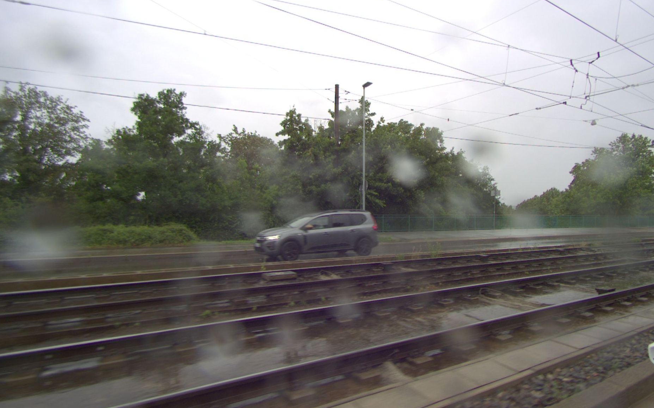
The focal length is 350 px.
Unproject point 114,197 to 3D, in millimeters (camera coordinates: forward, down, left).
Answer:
(22027, -410, 13435)

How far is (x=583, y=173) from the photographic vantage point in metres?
59.1

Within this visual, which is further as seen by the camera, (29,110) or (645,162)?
(645,162)

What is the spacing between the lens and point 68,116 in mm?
33184

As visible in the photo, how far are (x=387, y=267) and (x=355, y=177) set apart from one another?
16.6m

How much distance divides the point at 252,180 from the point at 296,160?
6.36 meters

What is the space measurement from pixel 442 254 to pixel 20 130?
39.7 metres

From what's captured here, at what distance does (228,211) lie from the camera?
73.0 feet

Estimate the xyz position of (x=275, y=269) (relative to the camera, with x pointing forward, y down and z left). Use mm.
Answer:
(7959, 1450, 1188)

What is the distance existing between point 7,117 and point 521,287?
18109mm

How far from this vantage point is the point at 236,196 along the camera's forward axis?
22356 millimetres

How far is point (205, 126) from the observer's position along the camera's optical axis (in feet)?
76.3

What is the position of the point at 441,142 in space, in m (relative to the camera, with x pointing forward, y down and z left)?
(29.63, -5.08, -9.77)

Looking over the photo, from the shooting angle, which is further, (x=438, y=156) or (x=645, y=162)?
(x=645, y=162)

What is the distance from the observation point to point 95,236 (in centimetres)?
1322

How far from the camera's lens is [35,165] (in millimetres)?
30037

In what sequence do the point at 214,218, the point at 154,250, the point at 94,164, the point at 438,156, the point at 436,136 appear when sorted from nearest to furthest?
the point at 154,250 < the point at 94,164 < the point at 214,218 < the point at 438,156 < the point at 436,136

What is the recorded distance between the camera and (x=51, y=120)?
1354 inches

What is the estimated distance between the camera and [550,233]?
78.4ft

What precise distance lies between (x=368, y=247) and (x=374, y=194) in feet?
44.7

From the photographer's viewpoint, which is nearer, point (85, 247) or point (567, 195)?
point (85, 247)

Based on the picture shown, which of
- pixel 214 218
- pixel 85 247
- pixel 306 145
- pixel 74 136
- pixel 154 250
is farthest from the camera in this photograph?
pixel 74 136

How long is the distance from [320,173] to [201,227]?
888 cm
